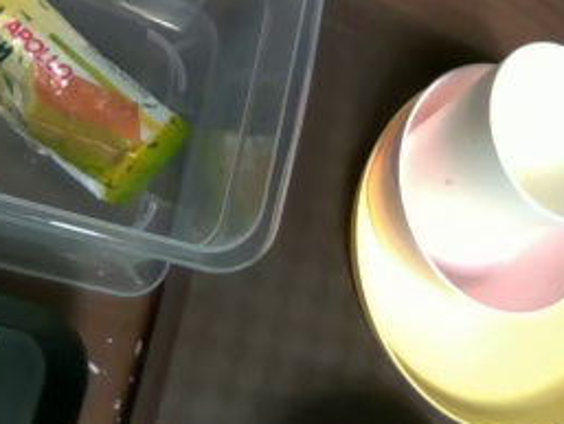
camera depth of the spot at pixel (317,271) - 34.6 cm
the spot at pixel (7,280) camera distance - 28.2 cm
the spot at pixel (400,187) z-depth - 30.8 cm
